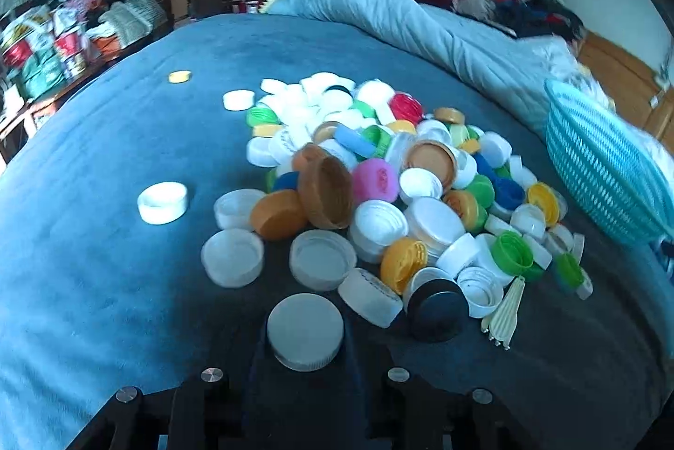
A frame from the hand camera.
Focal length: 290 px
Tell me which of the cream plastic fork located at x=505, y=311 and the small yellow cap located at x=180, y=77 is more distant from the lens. The small yellow cap is deeper.
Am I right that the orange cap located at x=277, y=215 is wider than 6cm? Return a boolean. False
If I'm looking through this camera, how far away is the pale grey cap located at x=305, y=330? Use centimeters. Its depth is about 11.1cm.
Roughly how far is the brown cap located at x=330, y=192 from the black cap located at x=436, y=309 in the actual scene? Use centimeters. Around 7.7cm.
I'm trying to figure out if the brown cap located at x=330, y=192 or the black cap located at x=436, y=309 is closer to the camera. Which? The black cap is closest.
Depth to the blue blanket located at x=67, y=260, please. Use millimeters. Somewhere near 140mm.
